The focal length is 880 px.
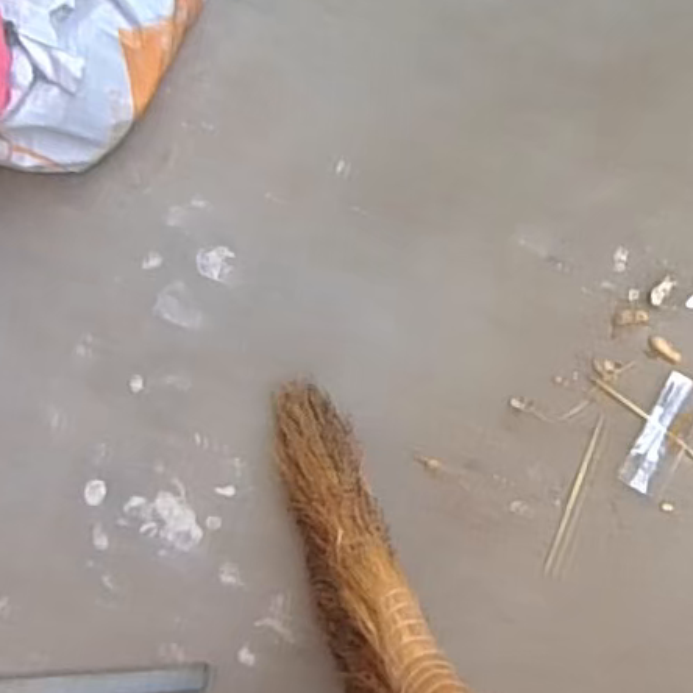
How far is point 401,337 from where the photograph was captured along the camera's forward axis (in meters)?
1.003

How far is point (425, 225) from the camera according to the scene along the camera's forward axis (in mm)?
995

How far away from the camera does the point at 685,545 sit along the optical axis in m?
0.891

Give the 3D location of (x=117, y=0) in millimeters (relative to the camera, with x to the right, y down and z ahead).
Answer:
(-245, -386, 1013)

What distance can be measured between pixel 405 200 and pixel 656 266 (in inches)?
11.49

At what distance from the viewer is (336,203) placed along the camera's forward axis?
104.2 centimetres

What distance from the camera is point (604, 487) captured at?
0.922m

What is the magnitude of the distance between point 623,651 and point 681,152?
537 mm

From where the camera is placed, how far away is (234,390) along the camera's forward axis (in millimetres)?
1082

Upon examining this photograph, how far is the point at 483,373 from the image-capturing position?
972 mm

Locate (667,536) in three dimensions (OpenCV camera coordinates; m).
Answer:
(0.341, 0.199, 0.898)

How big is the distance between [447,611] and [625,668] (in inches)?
7.73

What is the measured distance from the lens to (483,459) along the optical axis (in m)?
0.969

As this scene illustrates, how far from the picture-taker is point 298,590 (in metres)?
1.038

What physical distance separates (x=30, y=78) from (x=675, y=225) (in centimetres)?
71.7

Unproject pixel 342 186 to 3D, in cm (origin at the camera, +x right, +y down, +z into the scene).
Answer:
(0.2, -18.9, 104.0)

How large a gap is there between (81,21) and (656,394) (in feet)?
2.481

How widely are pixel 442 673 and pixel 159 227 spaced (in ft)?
2.169
